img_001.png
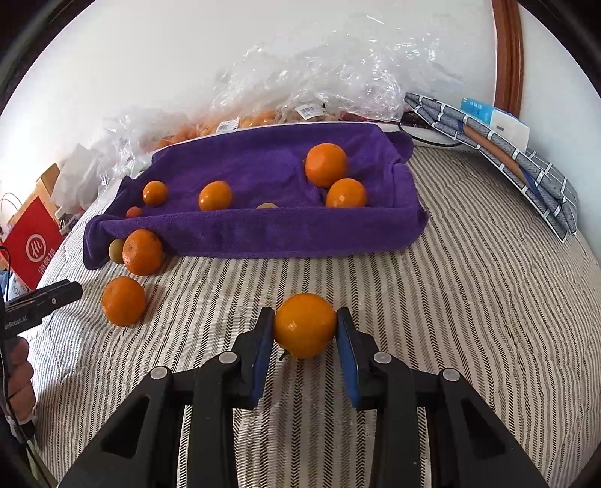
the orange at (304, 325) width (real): 3 cm
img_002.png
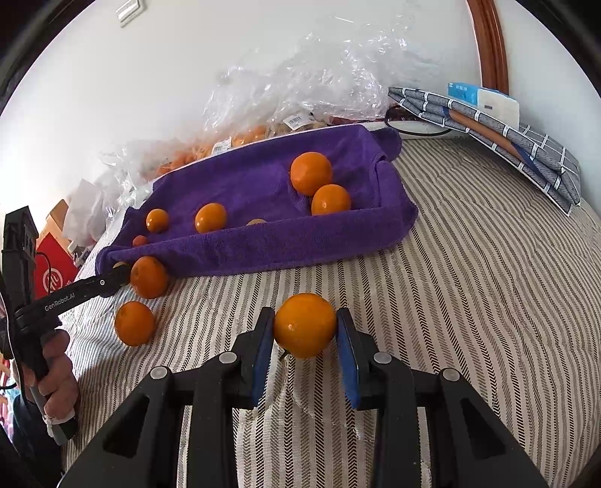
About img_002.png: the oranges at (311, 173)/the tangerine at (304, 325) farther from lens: The oranges
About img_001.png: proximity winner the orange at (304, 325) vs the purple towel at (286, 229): The orange
